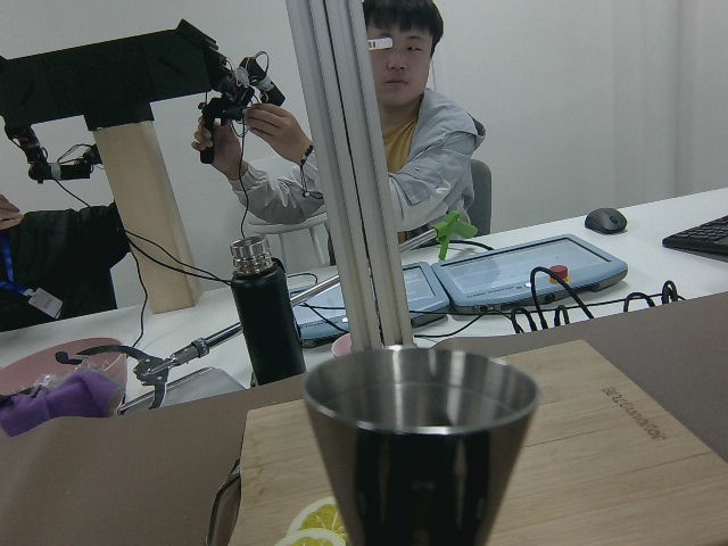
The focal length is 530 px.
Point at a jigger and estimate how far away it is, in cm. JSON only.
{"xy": [405, 480], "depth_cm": 17.1}
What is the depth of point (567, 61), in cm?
233.5
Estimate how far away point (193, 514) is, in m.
0.401
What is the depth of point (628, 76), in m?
2.280
